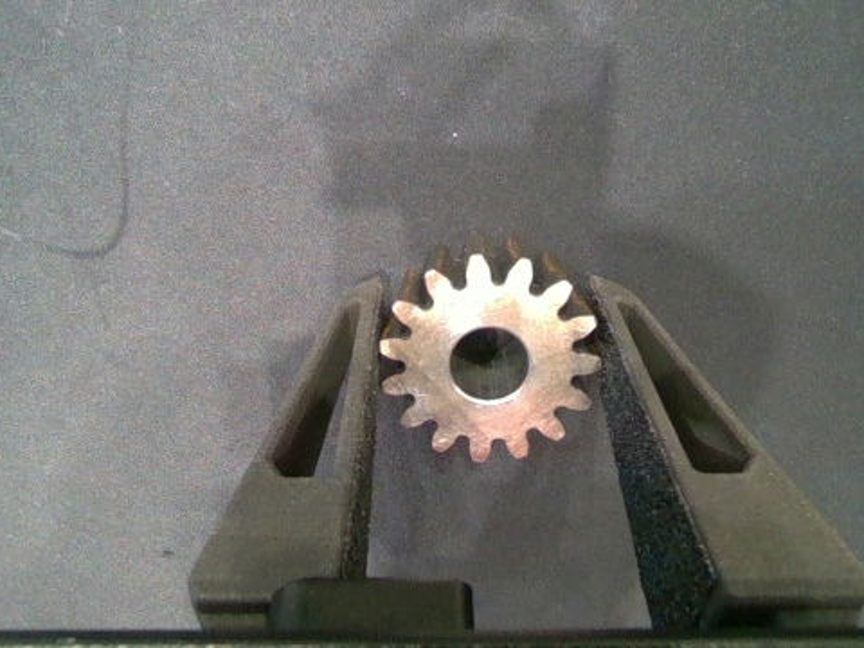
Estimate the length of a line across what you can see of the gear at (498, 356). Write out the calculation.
Actual size: about 3.5 cm
Opposite edges: (402, 361), (586, 353)
Size in the image = sqrt((586 - 402)^2 + (361 - 353)^2) = 184 px
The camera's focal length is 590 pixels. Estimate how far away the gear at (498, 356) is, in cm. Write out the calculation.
Depth = focal length * actual size / size in the image = 590 * 3.5 / 184 = 11.2 cm
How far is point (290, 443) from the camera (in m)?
0.082
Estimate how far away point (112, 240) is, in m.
0.133
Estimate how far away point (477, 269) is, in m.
0.108
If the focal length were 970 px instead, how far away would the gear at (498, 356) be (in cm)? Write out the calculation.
Depth = focal length * actual size / size in the image = 970 * 3.5 / 184 = 18.5 cm
